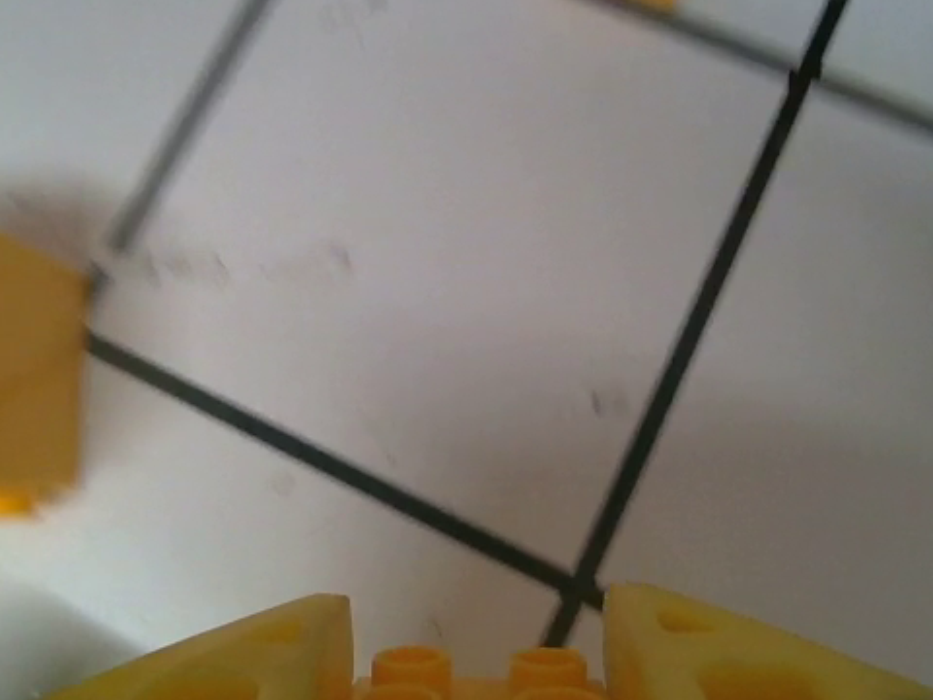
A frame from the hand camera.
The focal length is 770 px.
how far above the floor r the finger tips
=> Around 33 millimetres
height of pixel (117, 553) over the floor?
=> Around 0 millimetres
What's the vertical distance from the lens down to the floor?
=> Around 131 millimetres
